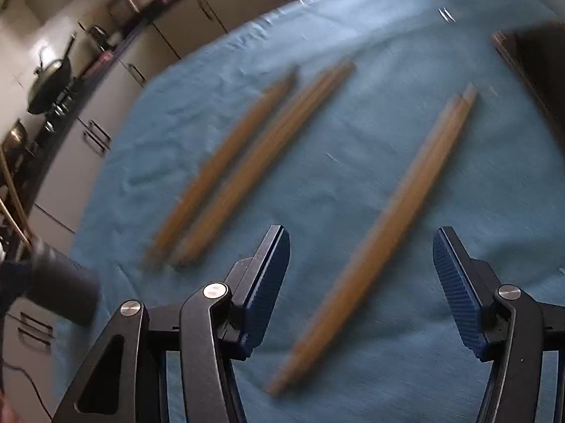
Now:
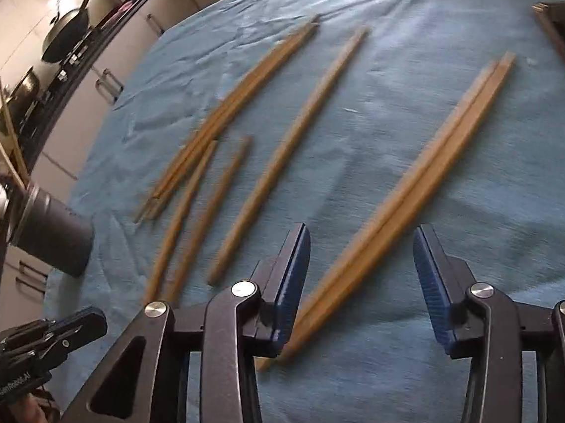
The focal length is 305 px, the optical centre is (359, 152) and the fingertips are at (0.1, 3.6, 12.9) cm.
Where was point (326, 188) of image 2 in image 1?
[316, 230]
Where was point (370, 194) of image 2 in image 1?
[356, 231]
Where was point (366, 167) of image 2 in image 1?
[350, 207]
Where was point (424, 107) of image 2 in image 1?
[397, 147]
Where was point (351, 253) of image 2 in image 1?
[346, 282]
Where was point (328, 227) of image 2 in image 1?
[322, 264]
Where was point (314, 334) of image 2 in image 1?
[319, 356]
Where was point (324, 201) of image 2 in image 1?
[316, 241]
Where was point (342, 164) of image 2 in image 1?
[328, 206]
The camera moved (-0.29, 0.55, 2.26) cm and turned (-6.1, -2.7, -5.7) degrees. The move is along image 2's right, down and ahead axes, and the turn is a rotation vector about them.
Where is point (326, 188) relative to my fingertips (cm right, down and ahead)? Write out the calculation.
Match in image 1: (316, 230)
Lens distortion: small
With the camera's turn undone = (316, 230) rotated by (6.1, 2.7, 5.7) degrees = (326, 192)
Disparity in y = 192 − 188 = 4 px, too small to triangulate
Depth by eye ≈ 18.3 cm
Right of the camera = (x − centre x) × depth ÷ focal length = (326 − 359) × 18.3 ÷ 305 = -2.0 cm
Down from the camera = (y − centre y) × depth ÷ focal length = (188 − 152) × 18.3 ÷ 305 = 2.2 cm
Offset = (right, down, depth) − fingertips = (-2.0, 2.2, 18.3) − (0.1, 3.6, 12.9) = (-2.1, -1.4, 5.4) cm
Is that point where the fingertips would close? no
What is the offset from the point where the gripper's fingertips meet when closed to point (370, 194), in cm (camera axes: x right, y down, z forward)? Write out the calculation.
Match in image 1: (356, 231)
Lens distortion: small
With the camera's turn undone = (356, 231) rotated by (6.1, 2.7, 5.7) degrees = (364, 197)
Disparity in x = 364 − 370 = -6 px, too small to triangulate
Depth by eye ≈ 17.2 cm
Right of the camera = (x − centre x) × depth ÷ focal length = (370 − 359) × 17.2 ÷ 305 = 0.6 cm
Down from the camera = (y − centre y) × depth ÷ focal length = (194 − 152) × 17.2 ÷ 305 = 2.4 cm
Offset = (right, down, depth) − fingertips = (0.6, 2.4, 17.2) − (0.1, 3.6, 12.9) = (0.5, -1.2, 4.3) cm
Is that point where the fingertips would close? no
